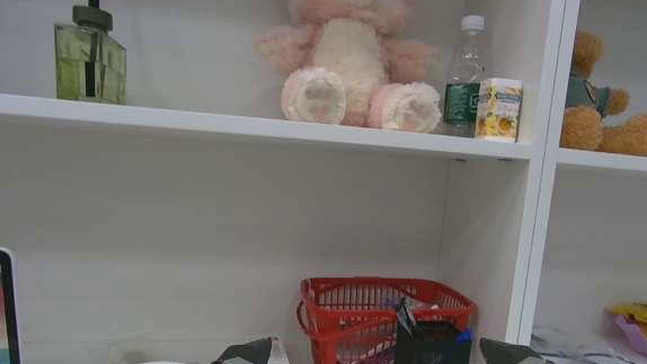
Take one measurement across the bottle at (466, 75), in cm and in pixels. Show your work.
Physical span: about 4.8 cm
Edges: (449, 72), (482, 78)
Span in the image = sqrt((482 - 449)^2 + (78 - 72)^2) = 34 px
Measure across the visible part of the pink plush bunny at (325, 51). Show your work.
Physical span: about 24.1 cm
Edges: (258, 51), (435, 51)
Span in the image = 435 - 258 = 177 px
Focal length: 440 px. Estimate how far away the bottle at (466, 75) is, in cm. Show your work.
Depth = focal length * physical span / span in the image = 440 * 4.8 / 34 = 62.1 cm
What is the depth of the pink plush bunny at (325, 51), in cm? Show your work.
Depth = focal length * physical span / span in the image = 440 * 24.1 / 177 = 59.9 cm
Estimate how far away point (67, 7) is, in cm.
61.0
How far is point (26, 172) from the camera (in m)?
0.634
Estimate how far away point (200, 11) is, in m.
0.646
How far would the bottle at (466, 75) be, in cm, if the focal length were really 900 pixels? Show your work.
Depth = focal length * physical span / span in the image = 900 * 4.8 / 34 = 127.1 cm
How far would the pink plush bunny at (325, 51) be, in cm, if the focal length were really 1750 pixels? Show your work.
Depth = focal length * physical span / span in the image = 1750 * 24.1 / 177 = 238.3 cm
